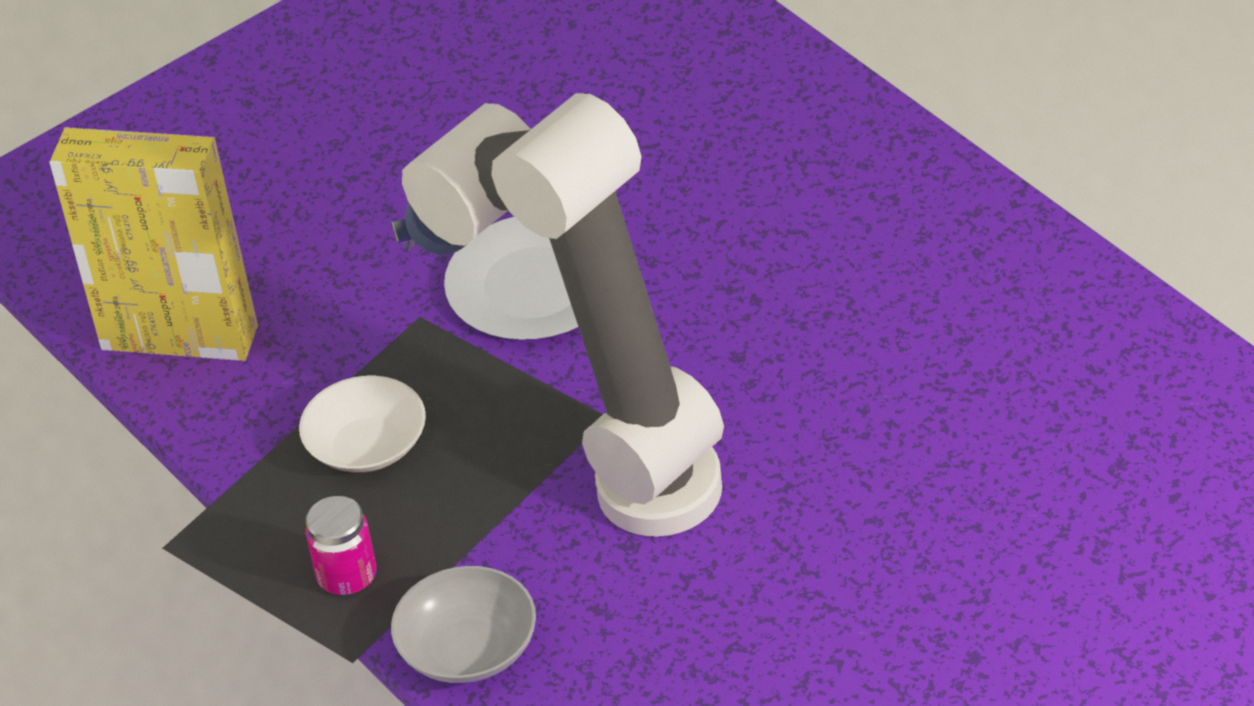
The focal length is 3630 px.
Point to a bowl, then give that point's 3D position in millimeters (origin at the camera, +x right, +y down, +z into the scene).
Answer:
(362,423), at (-293, 78, 4017)

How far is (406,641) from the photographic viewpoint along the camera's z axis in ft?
12.363

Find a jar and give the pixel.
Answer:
[339, 545]

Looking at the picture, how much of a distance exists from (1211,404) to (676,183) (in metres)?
0.706

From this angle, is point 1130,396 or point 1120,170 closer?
point 1130,396

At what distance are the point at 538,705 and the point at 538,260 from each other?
0.653 metres

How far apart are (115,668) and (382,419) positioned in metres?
1.090

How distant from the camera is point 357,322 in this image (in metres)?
4.136

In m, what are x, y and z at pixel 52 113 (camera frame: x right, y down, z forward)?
(-0.916, -0.382, 5.778)

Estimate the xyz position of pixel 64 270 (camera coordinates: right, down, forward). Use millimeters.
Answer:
(-657, -97, 4240)

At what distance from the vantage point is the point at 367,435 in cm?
400.3

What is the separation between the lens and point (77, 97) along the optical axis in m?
5.800

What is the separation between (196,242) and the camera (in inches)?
156.73

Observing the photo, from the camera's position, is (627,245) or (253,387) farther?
(253,387)

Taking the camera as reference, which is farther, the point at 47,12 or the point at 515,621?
the point at 47,12

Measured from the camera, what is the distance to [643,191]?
4245 millimetres

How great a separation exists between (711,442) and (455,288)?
1.449 ft

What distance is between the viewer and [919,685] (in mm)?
3693

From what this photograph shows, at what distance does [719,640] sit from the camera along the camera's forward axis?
12.332 feet
